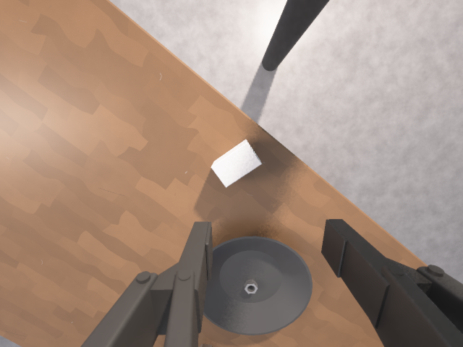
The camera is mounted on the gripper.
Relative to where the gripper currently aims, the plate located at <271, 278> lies 3.8cm to the right and 15.8cm down.
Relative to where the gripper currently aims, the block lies 1.4cm to the left and 1.5cm up.
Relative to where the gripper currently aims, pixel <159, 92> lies 10.0cm to the left and 8.8cm up.
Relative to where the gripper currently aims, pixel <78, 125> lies 20.2cm to the left and 5.1cm up.
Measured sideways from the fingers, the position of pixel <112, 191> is 17.3cm to the left.
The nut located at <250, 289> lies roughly 21.3cm from the fingertips.
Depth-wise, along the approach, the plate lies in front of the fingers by 12.7cm.
